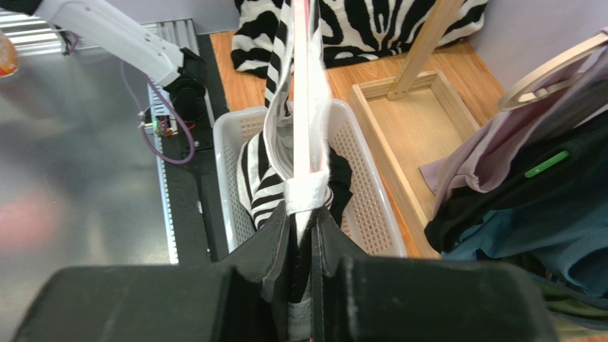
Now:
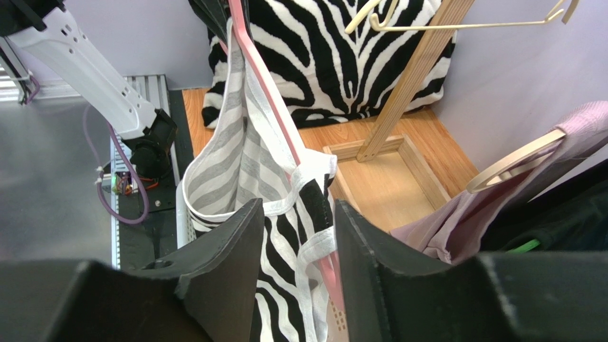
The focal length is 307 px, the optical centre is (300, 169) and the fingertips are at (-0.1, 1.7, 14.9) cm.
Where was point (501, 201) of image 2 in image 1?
[535, 122]
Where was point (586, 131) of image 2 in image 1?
out of view
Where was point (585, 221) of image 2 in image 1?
out of view
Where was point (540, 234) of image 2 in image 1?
[570, 145]
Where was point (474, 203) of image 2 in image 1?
[506, 126]
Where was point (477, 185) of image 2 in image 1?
[507, 100]
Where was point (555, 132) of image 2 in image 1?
[598, 37]
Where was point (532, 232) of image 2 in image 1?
[562, 144]
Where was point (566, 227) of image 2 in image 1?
[600, 136]
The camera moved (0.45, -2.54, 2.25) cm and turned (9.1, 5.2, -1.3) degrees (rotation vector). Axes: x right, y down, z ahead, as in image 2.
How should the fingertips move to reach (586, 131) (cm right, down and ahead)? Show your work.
In image 1: out of view, so can't triangulate
Depth by eye ≈ 22.7 cm
Right of the camera ≈ 21.4 cm
Down from the camera ≈ -2.8 cm
From the fingertips = (right, down, depth) - fingertips = (21.4, -2.8, 22.7) - (-0.1, 1.7, 14.9) = (21.5, -4.5, 7.8) cm
Between the fingers? no
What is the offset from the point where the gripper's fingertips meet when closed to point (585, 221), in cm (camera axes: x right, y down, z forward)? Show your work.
In image 1: out of view, so can't triangulate
Depth by eye ≈ 23.0 cm
Right of the camera ≈ 21.6 cm
Down from the camera ≈ 3.9 cm
From the fingertips = (right, down, depth) - fingertips = (21.6, 3.9, 23.0) - (-0.1, 1.7, 14.9) = (21.7, 2.2, 8.1) cm
Between the fingers? no
